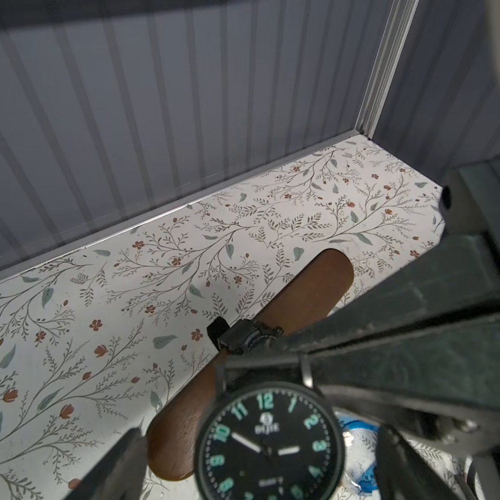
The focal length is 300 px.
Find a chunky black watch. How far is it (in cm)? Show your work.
Location: (268, 446)
Endpoints: (196, 448), (343, 448)
Span in the image = 343 - 196 = 147 px
Real span: about 3.7 cm
Depth = focal length * real span / span in the image = 300 * 3.7 / 147 = 7.6 cm
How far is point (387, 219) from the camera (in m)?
0.587
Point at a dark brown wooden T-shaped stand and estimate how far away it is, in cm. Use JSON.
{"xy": [305, 301], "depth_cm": 28.4}
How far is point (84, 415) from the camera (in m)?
0.355
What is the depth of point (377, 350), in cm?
8.0
